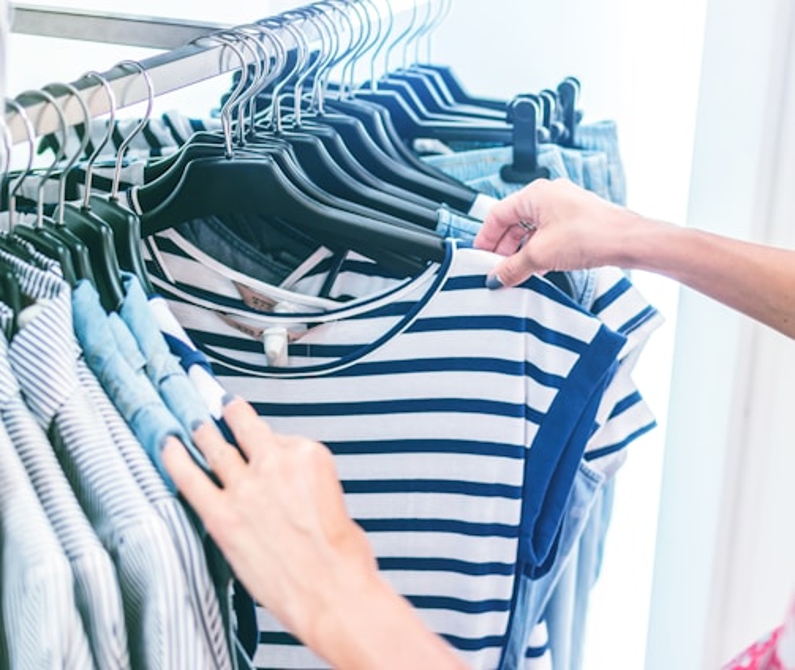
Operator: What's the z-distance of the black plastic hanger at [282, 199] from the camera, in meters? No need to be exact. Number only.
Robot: 1.45
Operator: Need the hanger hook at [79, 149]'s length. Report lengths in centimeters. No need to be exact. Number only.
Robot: 11
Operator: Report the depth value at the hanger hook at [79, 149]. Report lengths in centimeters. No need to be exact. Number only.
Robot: 132
